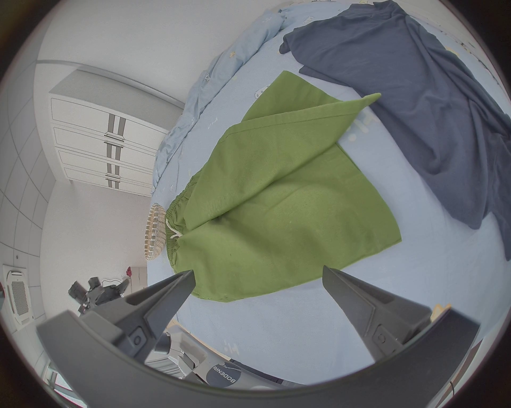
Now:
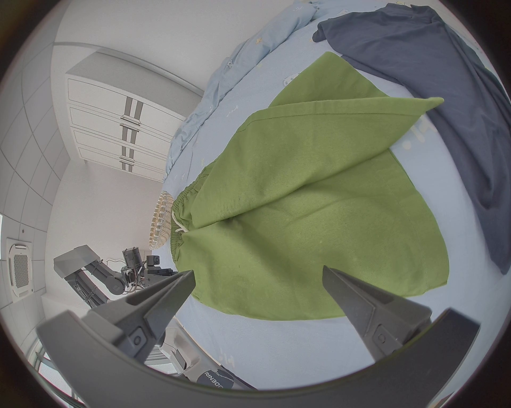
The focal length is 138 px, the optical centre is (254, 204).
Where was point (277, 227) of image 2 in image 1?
[257, 217]
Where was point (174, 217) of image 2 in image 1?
[168, 225]
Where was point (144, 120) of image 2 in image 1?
[128, 136]
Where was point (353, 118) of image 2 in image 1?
[304, 124]
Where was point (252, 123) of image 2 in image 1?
[229, 136]
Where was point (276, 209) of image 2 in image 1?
[255, 203]
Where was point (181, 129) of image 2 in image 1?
[165, 142]
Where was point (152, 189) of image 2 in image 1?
[140, 204]
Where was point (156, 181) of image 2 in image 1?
[143, 196]
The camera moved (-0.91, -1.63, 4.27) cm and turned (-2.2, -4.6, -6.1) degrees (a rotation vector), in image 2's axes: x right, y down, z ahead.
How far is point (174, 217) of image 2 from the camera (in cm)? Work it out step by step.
Match in image 1: (168, 225)
Lens distortion: too large to triangulate
Estimated depth ≈ 33.8 cm
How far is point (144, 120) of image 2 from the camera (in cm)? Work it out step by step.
Match in image 1: (128, 136)
Lens distortion: too large to triangulate
Estimated depth ≈ 104.0 cm
